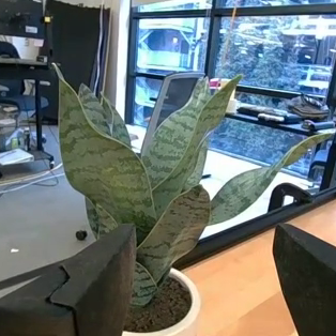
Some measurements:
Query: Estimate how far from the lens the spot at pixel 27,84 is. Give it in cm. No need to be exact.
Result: Its depth is about 340 cm.
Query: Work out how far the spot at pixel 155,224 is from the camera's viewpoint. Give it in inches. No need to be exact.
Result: 8 in.
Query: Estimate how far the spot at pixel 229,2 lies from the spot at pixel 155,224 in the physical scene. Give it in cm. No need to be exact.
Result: 416 cm or so.
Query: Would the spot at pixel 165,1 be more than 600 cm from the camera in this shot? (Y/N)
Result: N
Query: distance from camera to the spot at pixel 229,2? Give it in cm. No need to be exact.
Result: I'd estimate 387 cm.
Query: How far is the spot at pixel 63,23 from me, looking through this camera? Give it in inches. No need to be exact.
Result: About 143 in from the camera.
